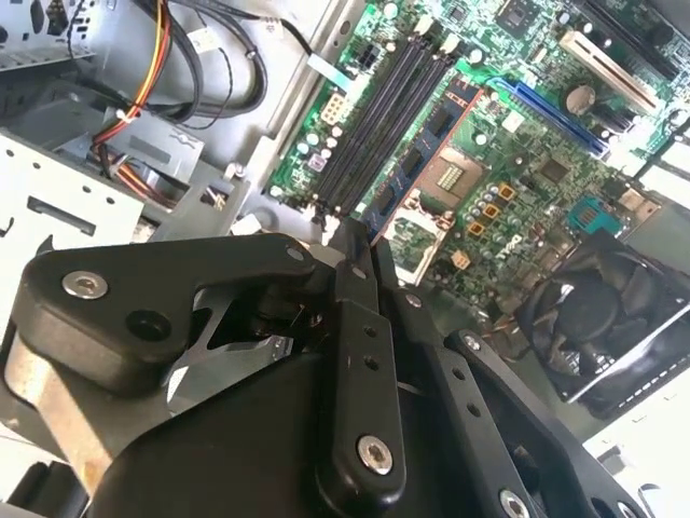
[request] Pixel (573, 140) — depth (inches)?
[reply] 12.5 in
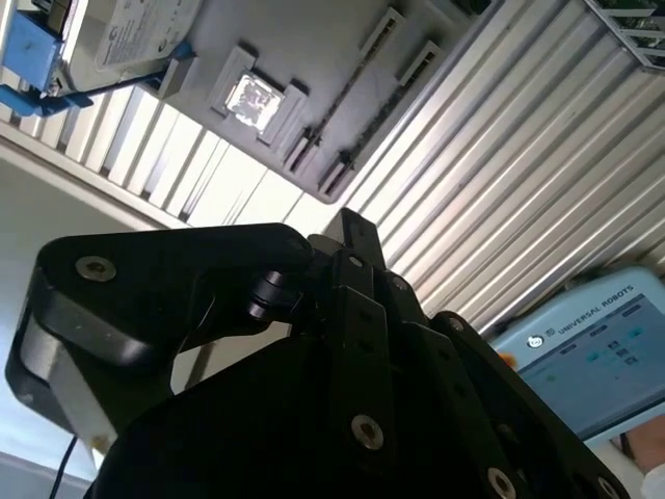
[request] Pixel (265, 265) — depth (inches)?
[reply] 4.0 in
